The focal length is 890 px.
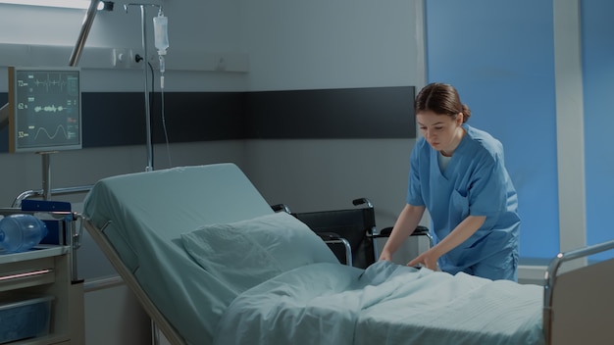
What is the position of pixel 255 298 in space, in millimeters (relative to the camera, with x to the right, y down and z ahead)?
(-168, 411, 2898)

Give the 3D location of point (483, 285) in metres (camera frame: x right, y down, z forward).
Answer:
(0.58, 0.37, 2.91)

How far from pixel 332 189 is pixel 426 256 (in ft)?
6.78

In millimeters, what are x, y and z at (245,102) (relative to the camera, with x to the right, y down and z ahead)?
(-383, -438, 5551)

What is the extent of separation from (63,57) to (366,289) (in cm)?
223

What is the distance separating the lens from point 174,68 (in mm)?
4957

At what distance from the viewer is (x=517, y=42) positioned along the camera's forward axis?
4.65 metres

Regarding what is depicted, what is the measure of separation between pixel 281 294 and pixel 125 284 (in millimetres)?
667

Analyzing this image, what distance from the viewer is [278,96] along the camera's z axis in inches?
212

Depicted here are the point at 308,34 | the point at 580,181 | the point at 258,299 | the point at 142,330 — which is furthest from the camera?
the point at 308,34

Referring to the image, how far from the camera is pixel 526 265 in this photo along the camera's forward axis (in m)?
4.68

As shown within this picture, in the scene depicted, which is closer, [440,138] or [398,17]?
[440,138]

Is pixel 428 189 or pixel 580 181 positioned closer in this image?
pixel 428 189

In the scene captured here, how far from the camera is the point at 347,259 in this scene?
4062mm

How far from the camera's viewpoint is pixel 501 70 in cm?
471

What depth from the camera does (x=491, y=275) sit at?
10.9 feet

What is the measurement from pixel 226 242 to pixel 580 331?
1.27m

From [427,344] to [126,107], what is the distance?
107 inches

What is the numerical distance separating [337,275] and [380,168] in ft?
6.30

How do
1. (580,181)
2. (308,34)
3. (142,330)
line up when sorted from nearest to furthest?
(142,330) < (580,181) < (308,34)

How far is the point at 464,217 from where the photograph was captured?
3332 millimetres

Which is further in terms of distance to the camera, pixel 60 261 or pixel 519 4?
pixel 519 4

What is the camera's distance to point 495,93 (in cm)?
473
